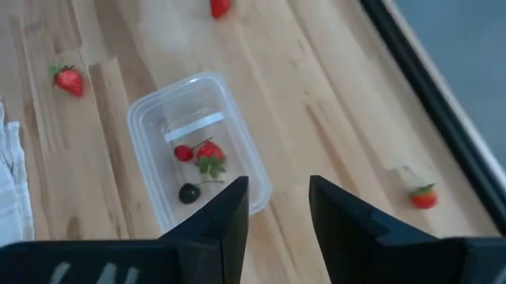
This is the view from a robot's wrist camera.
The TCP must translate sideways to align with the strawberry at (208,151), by 7 cm to the left.
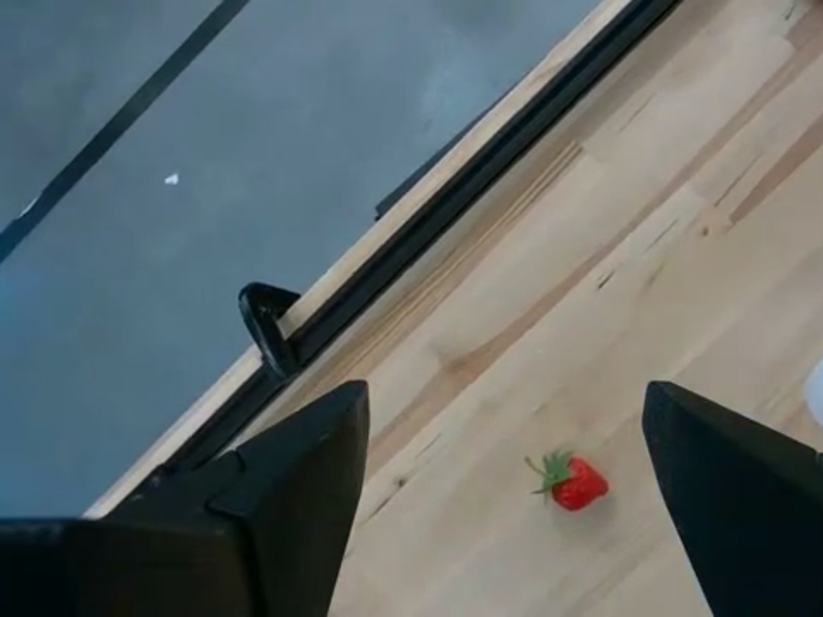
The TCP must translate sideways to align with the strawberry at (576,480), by 6 cm to the right.
